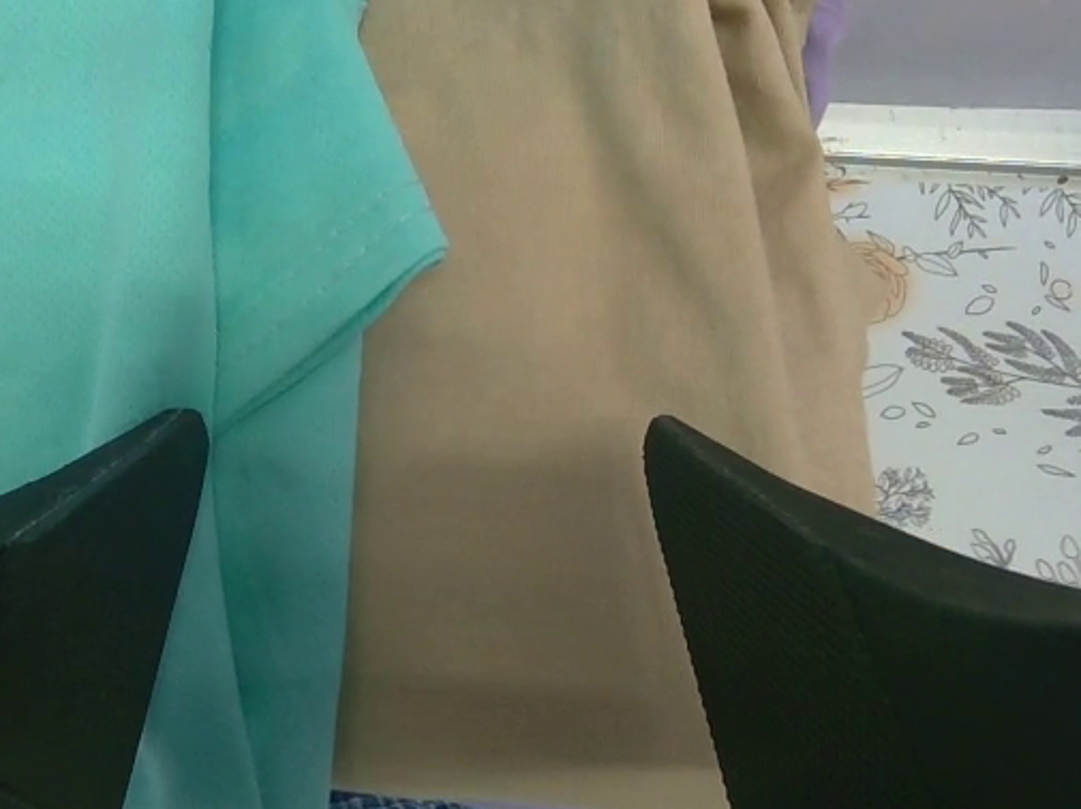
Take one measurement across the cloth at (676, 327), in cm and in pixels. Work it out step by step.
True span ≈ 10.3 cm
Edges: (388, 317), (863, 334)
Span in pixels = √((863 - 388)² + (334 - 317)²) = 475 px
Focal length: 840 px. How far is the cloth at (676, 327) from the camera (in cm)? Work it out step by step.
Depth = focal length × true span / span in pixels = 840 × 10.3 / 475 = 18.2 cm
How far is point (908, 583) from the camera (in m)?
0.074
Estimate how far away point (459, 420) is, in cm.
16.6
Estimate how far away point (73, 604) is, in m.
0.097
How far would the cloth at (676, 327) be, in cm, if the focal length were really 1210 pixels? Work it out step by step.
Depth = focal length × true span / span in pixels = 1210 × 10.3 / 475 = 26.2 cm
